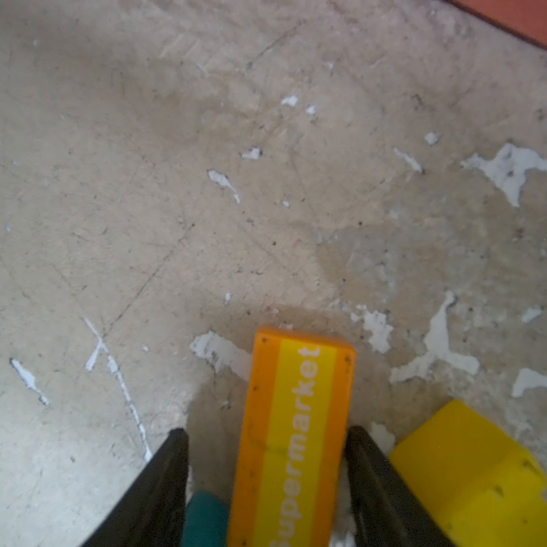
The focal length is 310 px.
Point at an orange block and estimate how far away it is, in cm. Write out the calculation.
Position in the image: (294, 430)
Opposite edges: (241, 435), (342, 450)
Size in pixels = √((342 − 241)² + (450 − 435)²) = 102 px
Physical size ≈ 2.8 cm
Distance = focal length × physical size ÷ size in pixels = 310 × 2.8 ÷ 102 = 8.5 cm
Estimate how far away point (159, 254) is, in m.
0.101
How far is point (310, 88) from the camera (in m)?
0.099
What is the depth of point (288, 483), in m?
0.085
